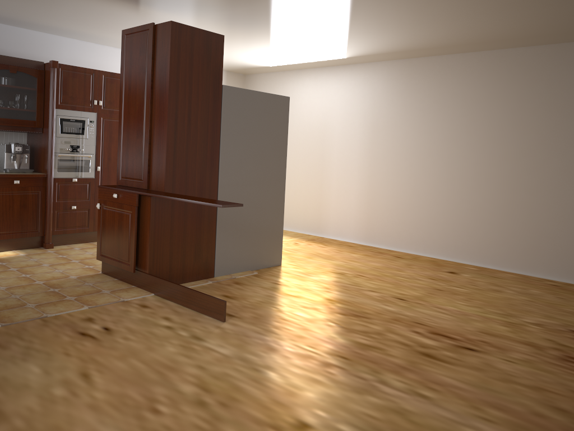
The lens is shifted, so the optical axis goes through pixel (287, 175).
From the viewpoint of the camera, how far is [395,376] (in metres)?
2.67

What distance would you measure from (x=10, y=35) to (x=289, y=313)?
4508 mm

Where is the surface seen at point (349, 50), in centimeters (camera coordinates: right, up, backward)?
(76, 151, -600)

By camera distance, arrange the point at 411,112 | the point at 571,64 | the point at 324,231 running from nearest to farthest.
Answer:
the point at 571,64, the point at 411,112, the point at 324,231

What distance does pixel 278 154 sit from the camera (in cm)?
506

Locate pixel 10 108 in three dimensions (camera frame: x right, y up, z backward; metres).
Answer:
(-2.90, 0.71, -5.21)

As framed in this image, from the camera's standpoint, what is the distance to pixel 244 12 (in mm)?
4582

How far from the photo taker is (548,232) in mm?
5211

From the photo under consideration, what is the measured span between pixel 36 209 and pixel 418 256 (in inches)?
174

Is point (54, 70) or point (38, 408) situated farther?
point (54, 70)

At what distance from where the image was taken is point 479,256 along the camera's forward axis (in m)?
5.69

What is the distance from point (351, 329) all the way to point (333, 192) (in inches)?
149

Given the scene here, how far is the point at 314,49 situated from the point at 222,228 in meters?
2.66

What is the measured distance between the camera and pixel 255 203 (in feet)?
16.0

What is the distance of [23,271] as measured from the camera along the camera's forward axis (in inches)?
173

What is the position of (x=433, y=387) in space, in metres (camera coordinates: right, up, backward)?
(0.76, -1.09, -2.56)

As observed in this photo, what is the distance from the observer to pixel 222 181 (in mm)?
4528

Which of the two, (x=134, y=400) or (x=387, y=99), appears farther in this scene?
(x=387, y=99)

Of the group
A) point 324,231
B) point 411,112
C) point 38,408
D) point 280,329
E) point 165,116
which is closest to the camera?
point 38,408

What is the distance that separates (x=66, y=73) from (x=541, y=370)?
5229 mm

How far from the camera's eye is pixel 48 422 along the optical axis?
2.07 meters

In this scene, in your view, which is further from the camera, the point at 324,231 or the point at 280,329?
the point at 324,231

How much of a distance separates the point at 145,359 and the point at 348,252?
371 centimetres
